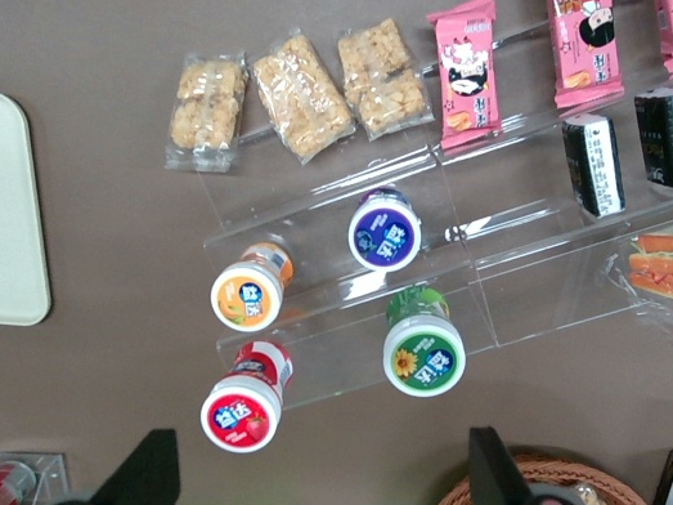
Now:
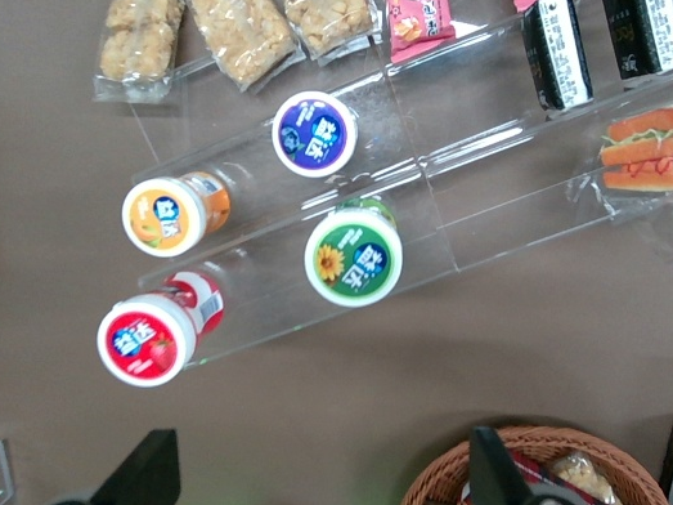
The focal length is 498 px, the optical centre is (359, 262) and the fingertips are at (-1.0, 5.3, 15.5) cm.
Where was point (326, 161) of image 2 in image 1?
[394, 260]
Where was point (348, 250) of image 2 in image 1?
[421, 354]
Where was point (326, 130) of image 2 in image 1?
[396, 235]
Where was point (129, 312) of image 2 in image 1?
[229, 394]
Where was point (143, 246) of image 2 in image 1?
[227, 322]
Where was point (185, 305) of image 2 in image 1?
[272, 383]
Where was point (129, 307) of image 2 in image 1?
[229, 390]
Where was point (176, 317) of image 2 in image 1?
[268, 397]
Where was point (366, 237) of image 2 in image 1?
[437, 344]
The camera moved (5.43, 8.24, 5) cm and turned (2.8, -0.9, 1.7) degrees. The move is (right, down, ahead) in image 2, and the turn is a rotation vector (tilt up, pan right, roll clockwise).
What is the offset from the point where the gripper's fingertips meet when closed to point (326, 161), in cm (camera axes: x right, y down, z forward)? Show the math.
Match in image 1: (394, 260)
Lens distortion: small
With the camera's turn undone = (394, 260) rotated by (-2.8, 0.9, -1.7) degrees = (402, 283)
Disparity in y = 283 - 161 = 122 px
Pixels from centre = 283 - 262 = 21 px
Depth = (focal length · move down - pixels from centre · move ahead) / disparity = (498 · 8.24 - 21 · 5) / 122 = (4103.52 - 105) / 122 = 3998.52 / 122 = 32.8 cm
Right of the camera = (x - centre x) · depth / focal length = (326 - 359) · 32.8 / 498 = -2.2 cm
Down from the camera = (y - centre y) · depth / focal length = (161 - 262) · 32.8 / 498 = -6.7 cm
Offset = (right, down, depth) - fingertips = (-2.2, -6.7, 32.8) - (-1.0, 5.3, 15.5) = (-1.2, -12.0, 17.3) cm
Would closing now pinch that exact spot? no
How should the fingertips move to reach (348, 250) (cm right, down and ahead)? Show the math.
Match in image 1: (421, 354)
Lens distortion: small
With the camera's turn undone = (421, 354) rotated by (-2.8, 0.9, -1.7) degrees = (433, 378)
Disparity in y = 378 - 250 = 128 px
Pixels from centre = 378 - 262 = 116 px
Depth = (focal length · move down - pixels from centre · move ahead) / disparity = (498 · 8.24 - 116 · 5) / 128 = (4103.52 - 580) / 128 = 3523.52 / 128 = 27.5 cm
Right of the camera = (x - centre x) · depth / focal length = (348 - 359) · 27.5 / 498 = -0.6 cm
Down from the camera = (y - centre y) · depth / focal length = (250 - 262) · 27.5 / 498 = -0.7 cm
Offset = (right, down, depth) - fingertips = (-0.6, -0.7, 27.5) - (-1.0, 5.3, 15.5) = (0.4, -6.0, 12.0) cm
Would closing now pinch that exact spot? no
